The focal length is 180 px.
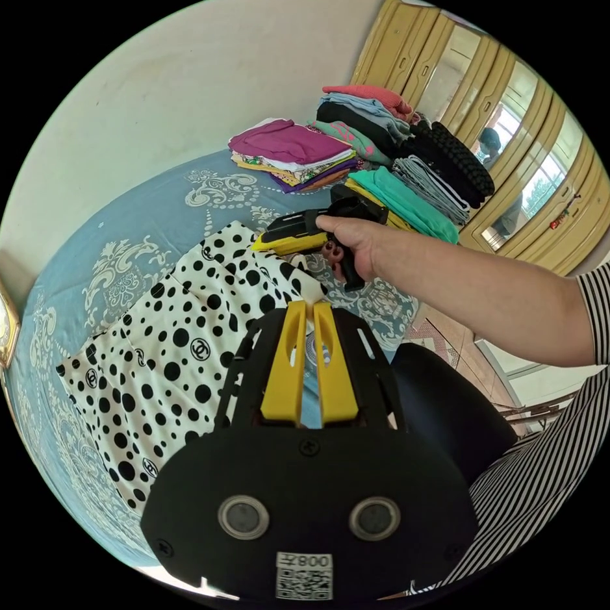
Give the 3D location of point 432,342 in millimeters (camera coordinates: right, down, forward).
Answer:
(1300, 376, 1562)

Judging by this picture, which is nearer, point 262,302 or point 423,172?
point 262,302

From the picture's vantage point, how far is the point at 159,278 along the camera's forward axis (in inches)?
18.95

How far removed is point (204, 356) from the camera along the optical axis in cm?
40.2

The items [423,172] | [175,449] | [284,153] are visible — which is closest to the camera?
[175,449]

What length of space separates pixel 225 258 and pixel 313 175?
56.0cm

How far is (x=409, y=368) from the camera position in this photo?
1.536 ft

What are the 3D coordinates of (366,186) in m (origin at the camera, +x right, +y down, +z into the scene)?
(0.260, -0.509, 0.661)

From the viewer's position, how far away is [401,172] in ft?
2.977

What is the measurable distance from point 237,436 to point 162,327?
1.664 ft

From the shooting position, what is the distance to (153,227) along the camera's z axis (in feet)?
1.841

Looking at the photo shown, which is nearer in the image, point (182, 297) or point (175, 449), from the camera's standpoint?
point (175, 449)

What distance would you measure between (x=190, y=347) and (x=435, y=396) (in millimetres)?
668

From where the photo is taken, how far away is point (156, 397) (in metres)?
0.322

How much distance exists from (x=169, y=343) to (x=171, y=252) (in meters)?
0.341

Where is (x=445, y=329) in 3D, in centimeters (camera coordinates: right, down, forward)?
(155.0, 26.4, 165.2)

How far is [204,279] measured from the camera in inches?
18.88

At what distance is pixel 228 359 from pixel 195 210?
24.98 inches

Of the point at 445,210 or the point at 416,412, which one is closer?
the point at 416,412

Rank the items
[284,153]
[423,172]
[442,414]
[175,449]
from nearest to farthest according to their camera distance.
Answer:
1. [175,449]
2. [442,414]
3. [284,153]
4. [423,172]

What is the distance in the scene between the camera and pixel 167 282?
45.0 centimetres

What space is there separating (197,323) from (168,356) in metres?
0.114

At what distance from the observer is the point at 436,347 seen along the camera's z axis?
60.68 inches
